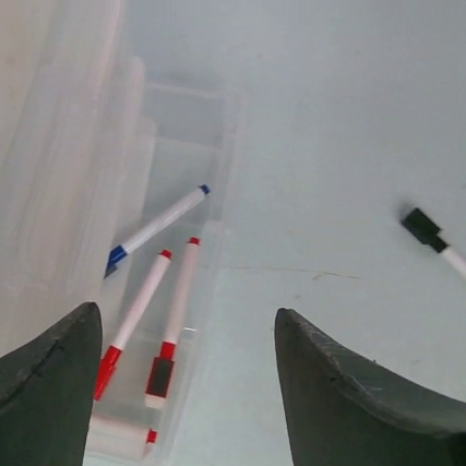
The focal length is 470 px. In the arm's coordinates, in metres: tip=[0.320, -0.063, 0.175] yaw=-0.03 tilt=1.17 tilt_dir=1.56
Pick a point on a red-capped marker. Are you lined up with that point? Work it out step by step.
Red-capped marker: pixel (163, 365)
Spot straight below the gripper: (196, 363)
Offset right in the image: about -0.020 m
Offset up in the image: about -0.003 m
Image right, in the arm's axes = (cos(yaw), sin(yaw)) = (cos(-0.03), sin(-0.03)) = (1.000, -0.030)
Image up, in the arm's axes = (-sin(yaw), cos(yaw)) = (0.030, 1.000)
Move = offset right * image right + offset up * image up = -0.020 * (1.000, -0.030) + (-0.003) * (0.030, 1.000) = (-0.020, -0.002) m
Target = tip + move = (0.320, -0.063) + (-0.020, -0.002) = (0.300, -0.065) m
Length of the move = sqrt((-0.020)^2 + (-0.002)^2) = 0.02010 m
Lined up (within 0.02 m)? 0.02010 >= 0.02, so no
